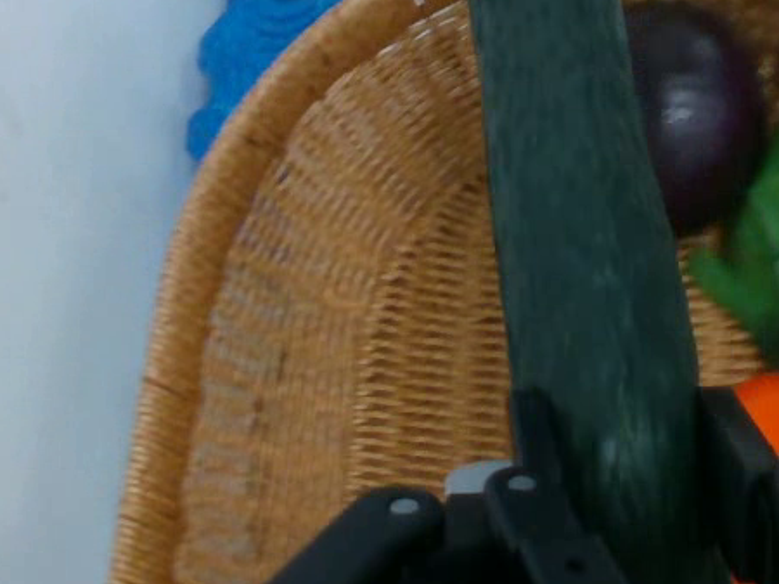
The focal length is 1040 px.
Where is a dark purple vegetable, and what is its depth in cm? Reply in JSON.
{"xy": [698, 80], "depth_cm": 32.8}
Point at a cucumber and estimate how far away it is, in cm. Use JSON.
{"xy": [601, 340], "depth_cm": 18.2}
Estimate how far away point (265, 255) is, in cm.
39.4
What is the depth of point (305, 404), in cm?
39.5
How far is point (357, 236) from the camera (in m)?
0.406
